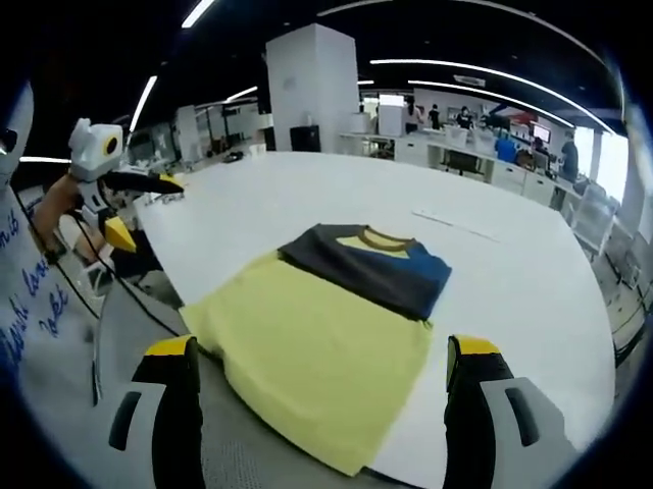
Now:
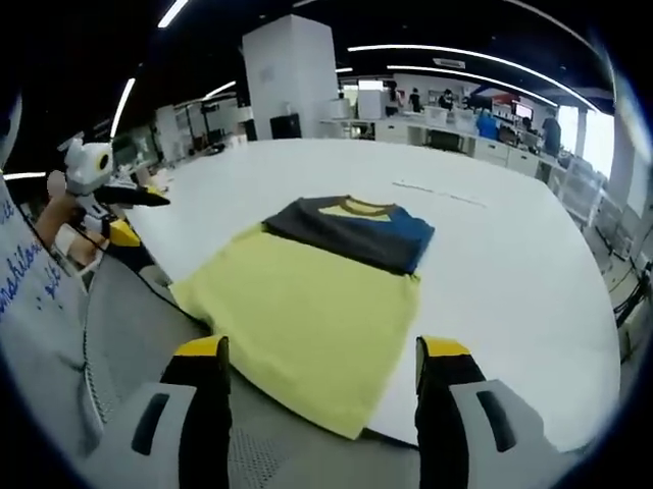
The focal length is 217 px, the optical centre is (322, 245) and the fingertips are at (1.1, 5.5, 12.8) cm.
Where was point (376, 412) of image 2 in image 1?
[380, 452]
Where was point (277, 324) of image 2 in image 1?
[289, 363]
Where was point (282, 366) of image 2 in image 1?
[293, 404]
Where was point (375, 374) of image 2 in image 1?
[382, 417]
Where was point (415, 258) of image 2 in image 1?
[431, 302]
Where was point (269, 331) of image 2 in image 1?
[282, 370]
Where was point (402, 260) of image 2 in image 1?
[417, 304]
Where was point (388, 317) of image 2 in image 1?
[398, 364]
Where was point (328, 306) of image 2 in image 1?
[340, 348]
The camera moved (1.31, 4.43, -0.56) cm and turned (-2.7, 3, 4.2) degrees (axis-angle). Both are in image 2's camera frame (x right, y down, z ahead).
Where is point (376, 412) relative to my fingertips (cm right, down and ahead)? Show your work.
In image 1: (380, 452)
Lens distortion: too large to triangulate
Depth by eye ≈ 16.6 cm
Right of the camera ≈ 5.5 cm
Down from the camera ≈ 16.9 cm
Offset = (right, down, depth) - fingertips = (5.5, 16.9, 16.6) - (1.1, 5.5, 12.8) = (4.4, 11.4, 3.8) cm
Between the fingers? no
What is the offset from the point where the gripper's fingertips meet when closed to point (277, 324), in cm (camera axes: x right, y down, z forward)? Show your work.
In image 1: (289, 363)
Lens distortion: too large to triangulate
Depth by eye ≈ 26.5 cm
Right of the camera ≈ -5.9 cm
Down from the camera ≈ 10.3 cm
Offset = (right, down, depth) - fingertips = (-5.9, 10.3, 26.5) - (1.1, 5.5, 12.8) = (-7.0, 4.8, 13.7) cm
Between the fingers? no
